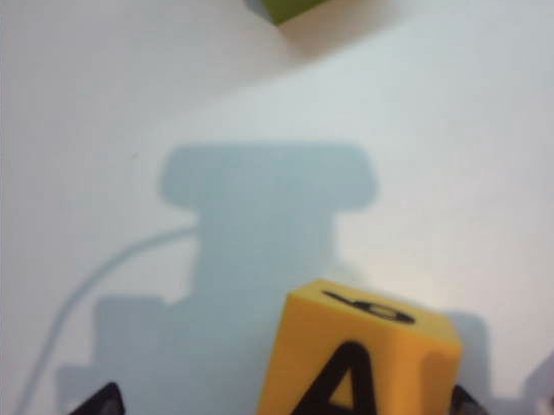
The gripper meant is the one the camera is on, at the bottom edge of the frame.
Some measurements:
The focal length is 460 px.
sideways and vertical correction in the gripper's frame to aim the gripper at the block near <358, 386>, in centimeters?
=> right: 1.7; down: 2.2
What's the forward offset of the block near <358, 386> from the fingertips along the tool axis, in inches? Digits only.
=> 0.9
